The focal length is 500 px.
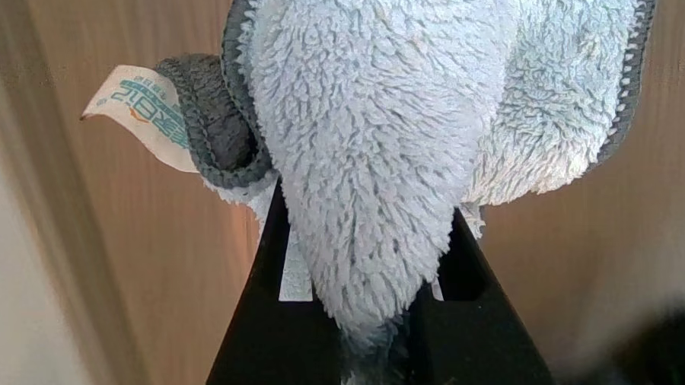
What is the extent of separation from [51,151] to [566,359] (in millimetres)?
572

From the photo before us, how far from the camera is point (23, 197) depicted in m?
0.381

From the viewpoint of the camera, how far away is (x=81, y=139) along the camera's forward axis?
0.427m

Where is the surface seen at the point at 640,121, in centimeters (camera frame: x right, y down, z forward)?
(24.7, -5.9, 42.4)

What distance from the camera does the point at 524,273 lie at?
51.2cm

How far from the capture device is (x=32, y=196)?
0.388m

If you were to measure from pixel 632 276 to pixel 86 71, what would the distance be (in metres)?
0.545

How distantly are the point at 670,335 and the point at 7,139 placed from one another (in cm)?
59.9

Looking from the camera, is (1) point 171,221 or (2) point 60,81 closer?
(2) point 60,81

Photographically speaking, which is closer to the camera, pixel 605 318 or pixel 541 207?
pixel 541 207

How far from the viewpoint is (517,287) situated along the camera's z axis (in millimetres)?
522

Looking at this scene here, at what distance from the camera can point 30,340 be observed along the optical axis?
412mm

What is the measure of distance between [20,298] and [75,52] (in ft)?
0.682

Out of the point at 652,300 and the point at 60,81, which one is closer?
the point at 60,81

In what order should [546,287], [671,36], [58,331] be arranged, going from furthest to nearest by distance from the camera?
[546,287] > [58,331] > [671,36]

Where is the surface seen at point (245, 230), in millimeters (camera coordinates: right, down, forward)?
(-97, 38, 486)

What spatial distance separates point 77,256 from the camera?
0.448 m

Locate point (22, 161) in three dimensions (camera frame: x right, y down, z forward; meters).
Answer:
(-0.252, -0.024, 0.373)

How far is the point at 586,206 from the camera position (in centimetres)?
46.9

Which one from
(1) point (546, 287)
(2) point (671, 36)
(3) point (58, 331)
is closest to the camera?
(2) point (671, 36)

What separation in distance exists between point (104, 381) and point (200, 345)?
106 mm

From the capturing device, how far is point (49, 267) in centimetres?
41.9

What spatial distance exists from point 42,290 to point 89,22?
234 mm
